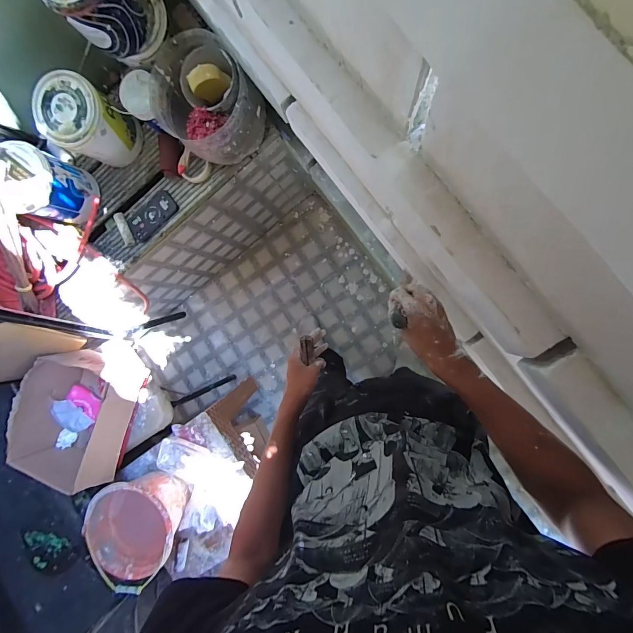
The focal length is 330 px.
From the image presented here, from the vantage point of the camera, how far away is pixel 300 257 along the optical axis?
1.511 metres

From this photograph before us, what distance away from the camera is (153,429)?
1079mm

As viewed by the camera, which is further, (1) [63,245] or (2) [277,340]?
(2) [277,340]

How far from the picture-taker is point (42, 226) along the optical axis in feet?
3.333

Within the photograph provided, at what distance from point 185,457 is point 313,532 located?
93.5cm

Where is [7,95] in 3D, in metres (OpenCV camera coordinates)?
(-0.812, -0.580, 0.877)

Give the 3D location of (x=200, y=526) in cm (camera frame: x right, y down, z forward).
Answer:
(-36.6, 66.2, 105.4)

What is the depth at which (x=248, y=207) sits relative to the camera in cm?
122.6

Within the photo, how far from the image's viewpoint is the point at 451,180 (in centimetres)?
36.5

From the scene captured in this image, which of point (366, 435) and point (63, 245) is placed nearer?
point (366, 435)

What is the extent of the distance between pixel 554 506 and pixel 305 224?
1332 millimetres

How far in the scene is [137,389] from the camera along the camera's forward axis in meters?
1.018

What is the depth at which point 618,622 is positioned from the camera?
195 millimetres

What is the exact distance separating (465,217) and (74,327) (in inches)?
44.44

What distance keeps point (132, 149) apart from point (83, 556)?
1.190 m

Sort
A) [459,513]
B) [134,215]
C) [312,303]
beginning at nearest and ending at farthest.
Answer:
[459,513] → [134,215] → [312,303]

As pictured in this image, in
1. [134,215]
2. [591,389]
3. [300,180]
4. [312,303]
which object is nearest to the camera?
[591,389]

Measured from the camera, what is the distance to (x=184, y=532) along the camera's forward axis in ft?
3.612

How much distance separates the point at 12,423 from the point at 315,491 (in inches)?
39.19

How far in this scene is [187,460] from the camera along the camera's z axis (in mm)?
1120

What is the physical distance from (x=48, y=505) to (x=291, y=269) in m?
1.148

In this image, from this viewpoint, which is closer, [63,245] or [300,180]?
[63,245]

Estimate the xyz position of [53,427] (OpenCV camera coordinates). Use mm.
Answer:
(-818, 344, 1039)
